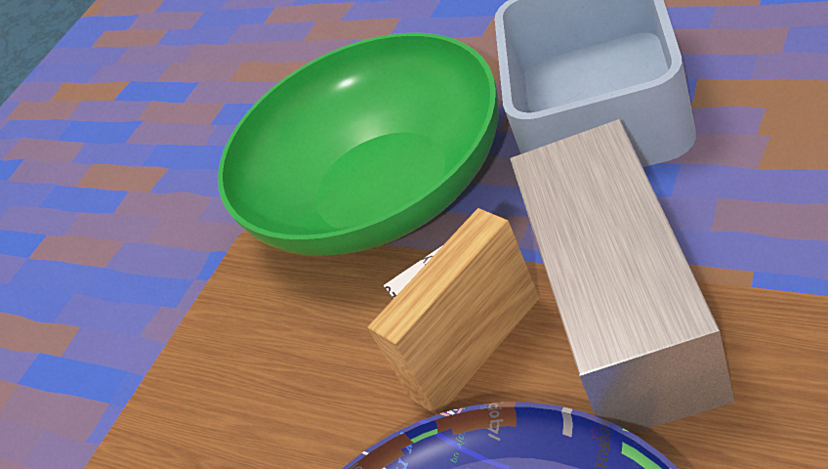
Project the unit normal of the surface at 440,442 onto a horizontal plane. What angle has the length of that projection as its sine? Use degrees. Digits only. 44
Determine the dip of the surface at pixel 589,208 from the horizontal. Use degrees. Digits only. 0
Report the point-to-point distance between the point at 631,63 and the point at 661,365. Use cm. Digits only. 35.1
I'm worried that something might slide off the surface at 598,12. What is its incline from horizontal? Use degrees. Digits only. 90
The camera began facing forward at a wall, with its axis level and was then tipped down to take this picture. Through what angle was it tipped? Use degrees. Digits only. 42
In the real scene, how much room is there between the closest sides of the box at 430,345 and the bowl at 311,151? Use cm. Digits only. 6.0
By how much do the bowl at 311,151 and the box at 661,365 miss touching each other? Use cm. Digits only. 3.9
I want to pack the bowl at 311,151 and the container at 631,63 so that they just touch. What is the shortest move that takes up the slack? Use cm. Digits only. 0.6
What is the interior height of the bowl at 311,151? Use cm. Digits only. 6.1
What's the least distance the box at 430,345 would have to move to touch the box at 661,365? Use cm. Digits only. 1.3
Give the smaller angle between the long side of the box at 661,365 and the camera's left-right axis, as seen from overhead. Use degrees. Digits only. 82
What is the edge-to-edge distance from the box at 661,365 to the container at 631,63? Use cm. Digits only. 2.5
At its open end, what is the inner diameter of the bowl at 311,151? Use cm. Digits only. 23.3
